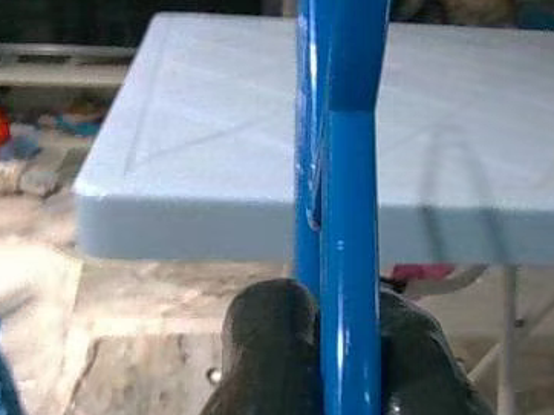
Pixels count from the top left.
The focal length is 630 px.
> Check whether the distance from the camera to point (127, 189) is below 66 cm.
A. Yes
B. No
A
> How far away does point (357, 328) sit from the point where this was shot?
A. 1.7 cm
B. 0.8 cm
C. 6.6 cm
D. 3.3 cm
C
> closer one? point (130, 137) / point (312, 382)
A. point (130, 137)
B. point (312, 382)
B
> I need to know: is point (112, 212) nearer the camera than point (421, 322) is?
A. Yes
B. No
B
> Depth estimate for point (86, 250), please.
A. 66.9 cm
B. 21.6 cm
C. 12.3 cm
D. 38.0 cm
D
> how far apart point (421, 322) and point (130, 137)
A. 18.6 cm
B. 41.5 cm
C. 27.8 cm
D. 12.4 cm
B
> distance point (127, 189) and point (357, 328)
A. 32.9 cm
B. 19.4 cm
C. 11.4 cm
A
